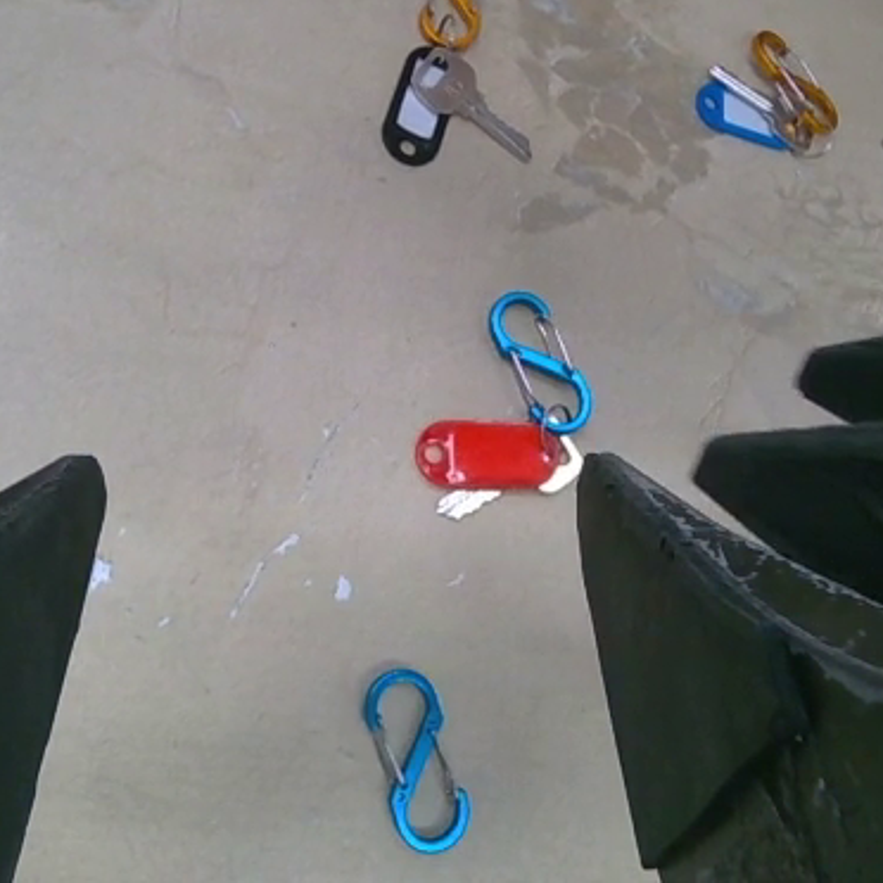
Q1. So the gripper opens to 4 cm. Is the red-tagged key at (459, 454) narrow enough for it? (Y/N)
A1. Y

Q2. Image-space vertical direction needed to move the bare silver key at (454, 93) onto the red-tagged key at (459, 454): up or down?
A2. down

